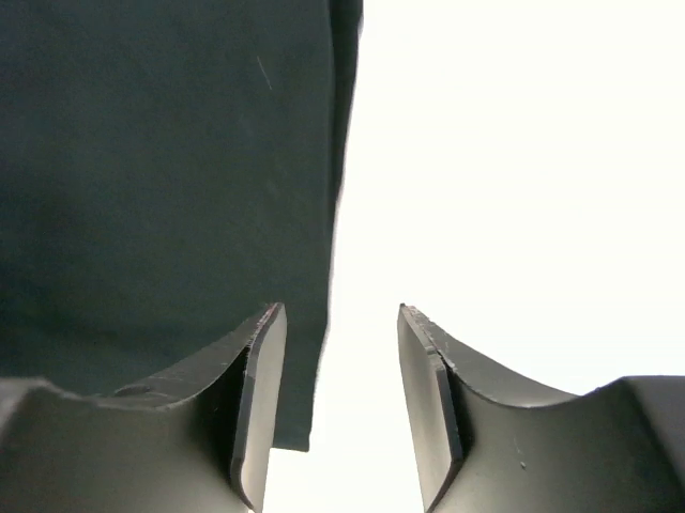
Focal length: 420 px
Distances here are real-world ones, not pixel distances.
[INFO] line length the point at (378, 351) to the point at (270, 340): 11.3 centimeters
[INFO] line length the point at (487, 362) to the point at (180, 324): 18.1 centimeters
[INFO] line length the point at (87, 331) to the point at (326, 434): 14.6 centimeters
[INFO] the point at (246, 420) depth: 9.6 centimeters
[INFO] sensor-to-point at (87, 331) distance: 23.0 centimeters
